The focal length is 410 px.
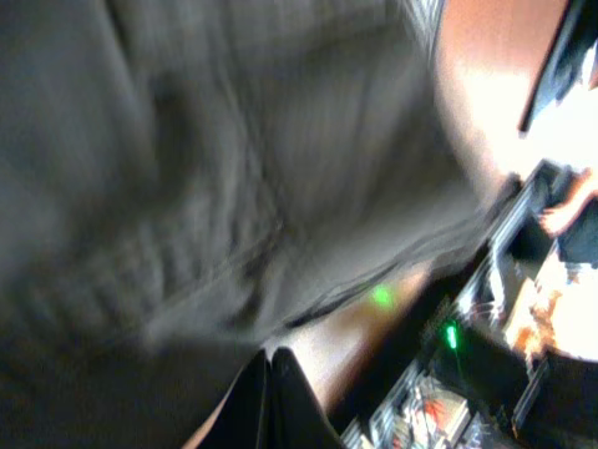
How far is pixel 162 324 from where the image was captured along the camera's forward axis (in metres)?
0.129

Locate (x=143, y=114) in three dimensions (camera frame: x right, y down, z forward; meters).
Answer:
(-0.038, -0.027, 0.096)

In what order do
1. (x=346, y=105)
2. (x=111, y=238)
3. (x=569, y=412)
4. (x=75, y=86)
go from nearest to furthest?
1. (x=75, y=86)
2. (x=111, y=238)
3. (x=346, y=105)
4. (x=569, y=412)

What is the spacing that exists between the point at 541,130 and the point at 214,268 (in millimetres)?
416

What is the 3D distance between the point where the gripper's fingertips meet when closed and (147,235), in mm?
50

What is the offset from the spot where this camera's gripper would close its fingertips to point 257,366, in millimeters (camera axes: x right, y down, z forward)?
(-2, -6, -14)

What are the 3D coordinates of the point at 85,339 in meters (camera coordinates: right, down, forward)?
(-0.060, 0.032, 0.109)

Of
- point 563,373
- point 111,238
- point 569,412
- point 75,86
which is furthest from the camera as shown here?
point 563,373

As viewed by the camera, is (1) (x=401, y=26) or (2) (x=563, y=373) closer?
(1) (x=401, y=26)

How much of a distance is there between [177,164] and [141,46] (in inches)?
1.22

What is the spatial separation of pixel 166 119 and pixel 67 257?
0.138ft

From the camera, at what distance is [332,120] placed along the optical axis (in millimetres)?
145

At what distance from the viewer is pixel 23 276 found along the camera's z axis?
89 millimetres

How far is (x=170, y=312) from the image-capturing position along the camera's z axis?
0.129m

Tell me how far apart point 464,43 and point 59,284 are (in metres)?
0.213

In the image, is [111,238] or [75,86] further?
[111,238]

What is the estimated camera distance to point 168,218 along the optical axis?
11.4cm

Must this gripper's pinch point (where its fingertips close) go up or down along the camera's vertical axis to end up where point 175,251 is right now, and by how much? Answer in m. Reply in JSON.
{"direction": "up", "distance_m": 0.026}

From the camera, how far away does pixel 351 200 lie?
167 mm

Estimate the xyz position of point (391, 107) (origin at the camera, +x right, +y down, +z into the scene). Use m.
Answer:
(0.036, -0.046, 0.162)

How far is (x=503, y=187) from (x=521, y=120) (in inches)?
2.98

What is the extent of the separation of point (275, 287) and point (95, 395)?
7.5cm

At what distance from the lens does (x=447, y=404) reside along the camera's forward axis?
34.6 centimetres

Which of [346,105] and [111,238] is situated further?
[346,105]

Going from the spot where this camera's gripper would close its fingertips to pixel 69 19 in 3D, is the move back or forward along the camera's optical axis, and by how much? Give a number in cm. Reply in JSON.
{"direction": "back", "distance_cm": 1.9}

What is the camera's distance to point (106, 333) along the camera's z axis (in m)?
0.114

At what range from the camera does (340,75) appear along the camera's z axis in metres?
0.140
